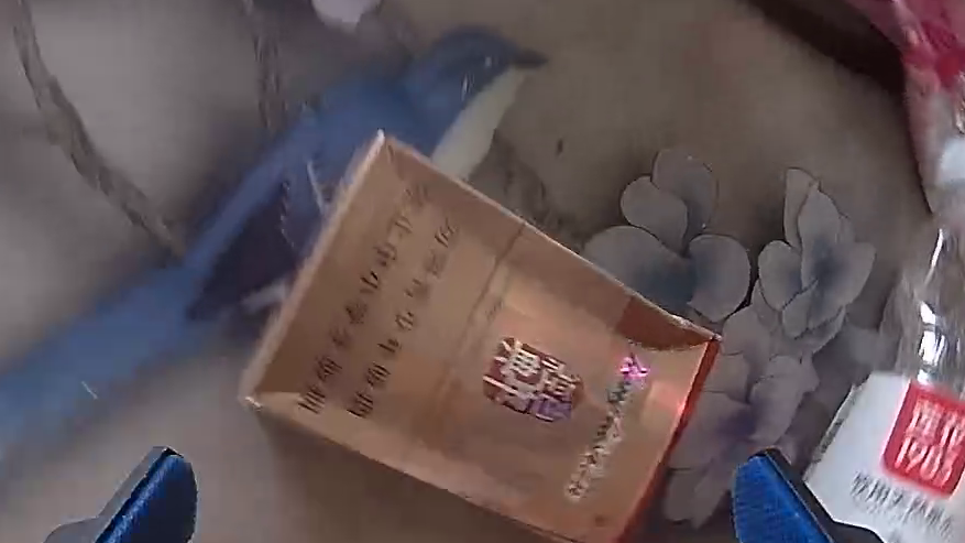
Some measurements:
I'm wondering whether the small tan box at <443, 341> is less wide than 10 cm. yes
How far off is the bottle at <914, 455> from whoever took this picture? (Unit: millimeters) 133 mm
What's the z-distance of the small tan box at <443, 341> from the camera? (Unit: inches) 4.8 in
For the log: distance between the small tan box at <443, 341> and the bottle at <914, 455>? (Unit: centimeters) 11.7 cm
